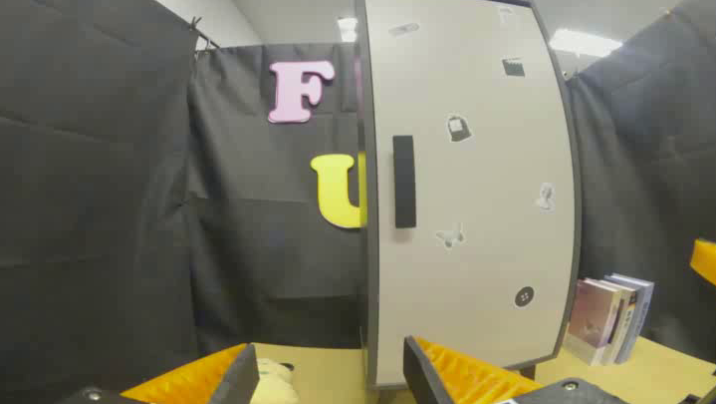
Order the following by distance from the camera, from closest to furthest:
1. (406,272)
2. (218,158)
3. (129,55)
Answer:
(406,272)
(129,55)
(218,158)

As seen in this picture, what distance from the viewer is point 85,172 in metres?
0.646

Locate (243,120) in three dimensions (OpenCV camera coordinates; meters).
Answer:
(-0.468, -0.378, 1.205)

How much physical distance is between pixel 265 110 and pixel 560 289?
125.0cm

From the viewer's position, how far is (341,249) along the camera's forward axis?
1.127 meters

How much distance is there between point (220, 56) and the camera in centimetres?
123.6

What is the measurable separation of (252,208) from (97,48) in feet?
2.815

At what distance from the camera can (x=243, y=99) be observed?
1221 millimetres

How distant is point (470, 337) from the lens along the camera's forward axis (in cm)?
51.3

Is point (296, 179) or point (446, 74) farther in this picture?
point (296, 179)

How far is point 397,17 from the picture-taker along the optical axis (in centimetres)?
51.9

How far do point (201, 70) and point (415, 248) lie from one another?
128.9 centimetres

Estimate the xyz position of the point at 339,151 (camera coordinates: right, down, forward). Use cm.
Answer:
(-7.4, -22.7, 124.1)

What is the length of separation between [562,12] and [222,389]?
3.769 meters

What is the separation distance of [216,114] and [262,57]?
40.4 centimetres

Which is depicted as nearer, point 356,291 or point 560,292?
point 560,292

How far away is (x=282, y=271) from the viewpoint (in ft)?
3.603

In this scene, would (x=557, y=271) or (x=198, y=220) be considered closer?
(x=557, y=271)

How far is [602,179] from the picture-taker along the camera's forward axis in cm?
116.6

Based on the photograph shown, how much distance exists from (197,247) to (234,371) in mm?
1108

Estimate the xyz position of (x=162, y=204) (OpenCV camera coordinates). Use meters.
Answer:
(-0.675, 0.024, 0.959)

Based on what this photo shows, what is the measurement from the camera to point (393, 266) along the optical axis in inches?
20.03

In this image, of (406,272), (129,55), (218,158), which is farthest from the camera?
(218,158)
